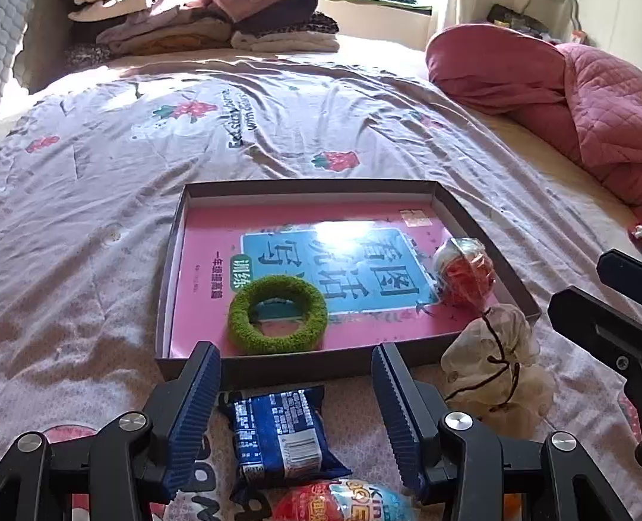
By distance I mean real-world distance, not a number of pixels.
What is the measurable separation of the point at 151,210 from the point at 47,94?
650mm

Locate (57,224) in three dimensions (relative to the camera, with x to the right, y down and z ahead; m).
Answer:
(-0.293, -0.040, 0.333)

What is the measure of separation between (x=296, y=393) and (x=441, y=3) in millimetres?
3214

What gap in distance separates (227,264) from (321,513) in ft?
0.769

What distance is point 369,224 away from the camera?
1.305ft

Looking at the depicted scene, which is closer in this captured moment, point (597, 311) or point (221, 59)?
point (597, 311)

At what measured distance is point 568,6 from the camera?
2.050 metres

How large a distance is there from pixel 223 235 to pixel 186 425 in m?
0.295

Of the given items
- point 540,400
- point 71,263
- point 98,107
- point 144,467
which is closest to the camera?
point 144,467

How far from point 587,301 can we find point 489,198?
1.355 ft

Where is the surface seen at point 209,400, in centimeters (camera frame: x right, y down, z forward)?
(-3.3, 4.2, 10.1)

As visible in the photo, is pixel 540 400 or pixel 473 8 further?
pixel 473 8

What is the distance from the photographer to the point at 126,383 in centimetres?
22.6

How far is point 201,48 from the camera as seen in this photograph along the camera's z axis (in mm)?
1061

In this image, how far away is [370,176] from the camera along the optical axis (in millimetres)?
490

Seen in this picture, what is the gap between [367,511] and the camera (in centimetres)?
14.4

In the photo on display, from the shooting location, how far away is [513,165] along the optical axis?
1.815 ft

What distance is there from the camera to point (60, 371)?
217 millimetres

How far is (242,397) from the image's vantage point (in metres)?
0.228

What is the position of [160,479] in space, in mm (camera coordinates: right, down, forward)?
(-32, 46, 61)

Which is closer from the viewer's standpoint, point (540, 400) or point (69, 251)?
point (540, 400)

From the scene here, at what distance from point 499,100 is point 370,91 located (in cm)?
34.3

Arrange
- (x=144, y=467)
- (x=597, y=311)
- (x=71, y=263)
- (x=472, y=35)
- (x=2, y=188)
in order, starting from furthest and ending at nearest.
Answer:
(x=472, y=35)
(x=2, y=188)
(x=71, y=263)
(x=597, y=311)
(x=144, y=467)
